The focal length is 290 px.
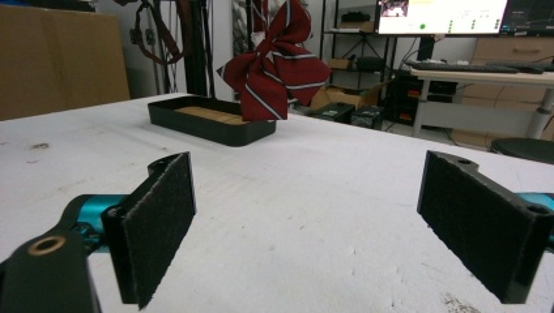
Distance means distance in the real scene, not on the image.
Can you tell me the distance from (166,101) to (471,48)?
2.892 meters

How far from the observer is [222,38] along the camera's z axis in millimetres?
2374

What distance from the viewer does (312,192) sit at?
266mm

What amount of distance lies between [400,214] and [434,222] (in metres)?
0.146

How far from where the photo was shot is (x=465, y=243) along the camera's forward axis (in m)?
0.083

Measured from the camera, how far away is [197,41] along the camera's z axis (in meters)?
1.383

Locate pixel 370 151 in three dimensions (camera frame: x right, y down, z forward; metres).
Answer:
(0.119, -0.005, 0.361)

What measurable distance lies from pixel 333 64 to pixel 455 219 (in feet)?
10.274

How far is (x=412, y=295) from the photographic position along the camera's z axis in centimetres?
16.1

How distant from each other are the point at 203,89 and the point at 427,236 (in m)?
1.432

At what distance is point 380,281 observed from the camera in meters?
0.171

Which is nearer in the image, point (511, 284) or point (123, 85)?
point (511, 284)

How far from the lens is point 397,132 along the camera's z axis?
97.31 inches

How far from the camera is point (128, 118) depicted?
0.485 m

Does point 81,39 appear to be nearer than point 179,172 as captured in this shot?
No

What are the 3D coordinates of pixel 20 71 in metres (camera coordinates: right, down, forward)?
(-1.322, -0.437, 1.453)

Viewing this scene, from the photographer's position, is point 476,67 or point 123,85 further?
point 123,85
